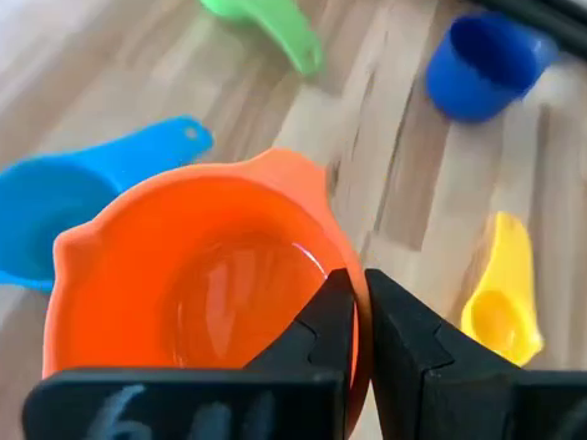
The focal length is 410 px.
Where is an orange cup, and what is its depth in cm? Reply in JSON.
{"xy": [192, 271], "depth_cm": 13.2}
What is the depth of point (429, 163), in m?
0.34
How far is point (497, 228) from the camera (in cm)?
32.1
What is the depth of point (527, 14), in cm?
43.8
